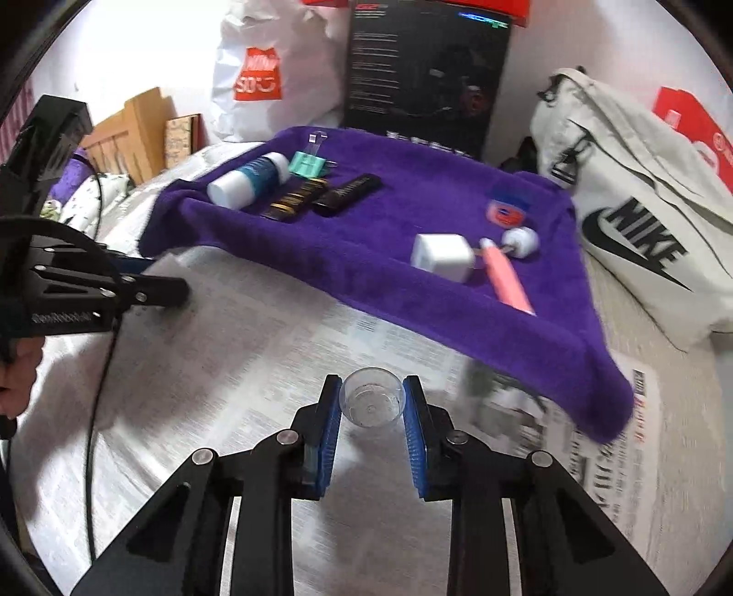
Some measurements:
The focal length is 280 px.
(1) If I drew a straight line from the spot at pixel (474, 271) to the newspaper at (257, 349), how long would it be in inches?
Solution: 6.1 inches
(2) If I drew a straight line from the spot at pixel (281, 129) to the spot at pixel (481, 451), how long would it be in inches?
Solution: 17.4 inches
(3) If I drew a straight line from the spot at pixel (544, 407) to the spot at pixel (535, 270), how long would it be in inches?
Solution: 4.6 inches
(4) If I drew a straight line from the spot at pixel (582, 219) to the spot at pixel (371, 303), how long would it be in inches?
Solution: 9.8 inches
(5) Estimate how far from the lens the newspaper at (257, 349) is. I need it in inches.
Solution: 5.8 inches
(6) How far away from the viewer does the spot at pixel (481, 451) sit in inches?
Solution: 2.7 inches
